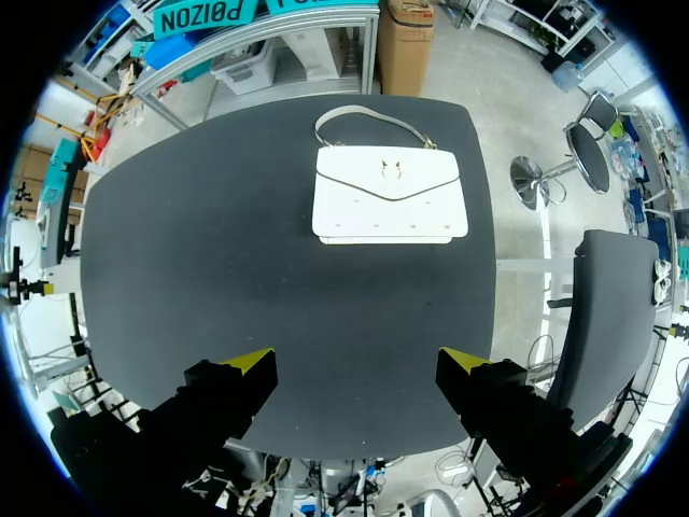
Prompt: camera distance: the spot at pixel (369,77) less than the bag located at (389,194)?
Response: no

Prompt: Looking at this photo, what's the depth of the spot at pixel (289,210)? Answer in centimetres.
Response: approx. 32.8 centimeters

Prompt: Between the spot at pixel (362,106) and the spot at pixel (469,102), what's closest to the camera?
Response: the spot at pixel (362,106)

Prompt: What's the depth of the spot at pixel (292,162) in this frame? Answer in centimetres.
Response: approx. 32.7 centimeters

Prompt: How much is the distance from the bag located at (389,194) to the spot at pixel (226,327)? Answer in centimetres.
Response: approx. 32.7 centimeters

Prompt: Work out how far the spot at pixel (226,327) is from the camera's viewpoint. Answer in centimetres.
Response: approx. 32.9 centimeters

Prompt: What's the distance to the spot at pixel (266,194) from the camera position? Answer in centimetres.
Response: approx. 32.7 centimeters

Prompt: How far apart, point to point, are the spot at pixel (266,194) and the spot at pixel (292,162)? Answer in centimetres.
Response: approx. 6.6 centimeters

